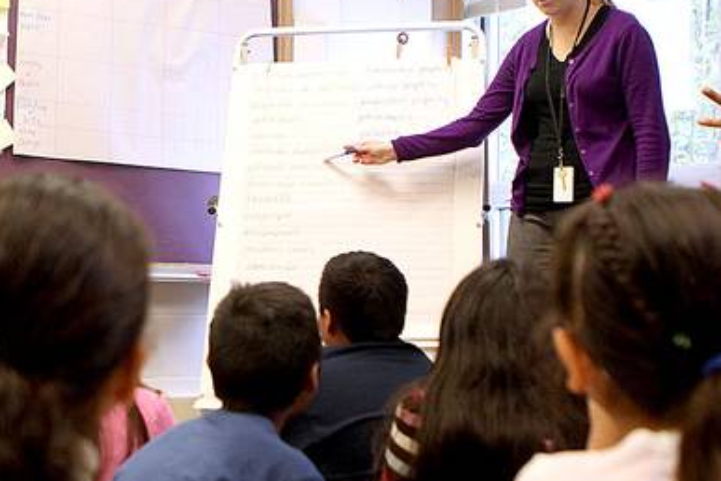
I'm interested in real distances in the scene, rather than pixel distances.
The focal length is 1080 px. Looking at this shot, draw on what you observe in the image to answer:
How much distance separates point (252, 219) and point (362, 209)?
35cm

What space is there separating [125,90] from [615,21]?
6.04ft

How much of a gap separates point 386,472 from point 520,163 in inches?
56.7

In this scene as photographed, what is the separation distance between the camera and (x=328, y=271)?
242 centimetres

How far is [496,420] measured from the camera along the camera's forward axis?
5.51ft

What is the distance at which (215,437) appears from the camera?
1602 mm

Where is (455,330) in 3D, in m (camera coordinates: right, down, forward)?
(0.16, 0.15, 1.78)

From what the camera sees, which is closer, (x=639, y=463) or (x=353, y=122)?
(x=639, y=463)

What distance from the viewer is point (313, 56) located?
13.8 ft

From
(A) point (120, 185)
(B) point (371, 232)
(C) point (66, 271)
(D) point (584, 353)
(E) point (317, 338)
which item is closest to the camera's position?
(C) point (66, 271)

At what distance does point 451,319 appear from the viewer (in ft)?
5.89

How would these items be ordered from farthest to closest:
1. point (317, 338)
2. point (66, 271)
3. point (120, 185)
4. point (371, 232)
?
point (120, 185)
point (371, 232)
point (317, 338)
point (66, 271)

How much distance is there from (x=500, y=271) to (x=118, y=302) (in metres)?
1.09

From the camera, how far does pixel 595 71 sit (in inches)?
112

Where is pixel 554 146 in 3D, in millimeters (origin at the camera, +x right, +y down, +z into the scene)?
(531, -256, 2964)

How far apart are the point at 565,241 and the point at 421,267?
222cm

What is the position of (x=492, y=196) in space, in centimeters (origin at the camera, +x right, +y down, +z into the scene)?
(50, -16, 410)

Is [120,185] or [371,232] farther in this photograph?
[120,185]

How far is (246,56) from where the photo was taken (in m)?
3.86

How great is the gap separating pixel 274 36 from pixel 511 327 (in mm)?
2572

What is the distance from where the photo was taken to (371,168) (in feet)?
10.8

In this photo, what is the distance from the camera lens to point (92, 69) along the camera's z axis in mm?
3894

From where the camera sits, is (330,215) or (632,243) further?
(330,215)
